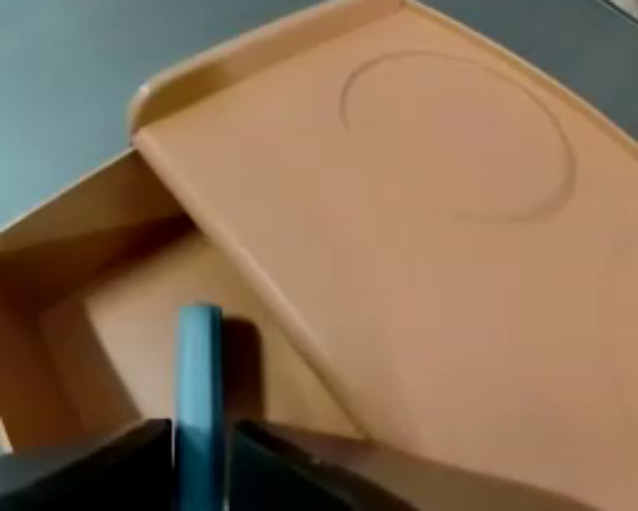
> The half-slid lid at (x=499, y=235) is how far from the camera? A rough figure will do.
10 centimeters
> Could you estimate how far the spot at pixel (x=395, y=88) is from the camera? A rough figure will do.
12 centimeters
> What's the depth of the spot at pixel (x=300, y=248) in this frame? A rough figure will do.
9 centimeters
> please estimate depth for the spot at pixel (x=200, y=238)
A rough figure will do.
16 centimeters
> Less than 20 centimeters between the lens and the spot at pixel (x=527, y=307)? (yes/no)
Yes
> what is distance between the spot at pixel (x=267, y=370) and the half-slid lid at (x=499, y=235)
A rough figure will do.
9 centimeters
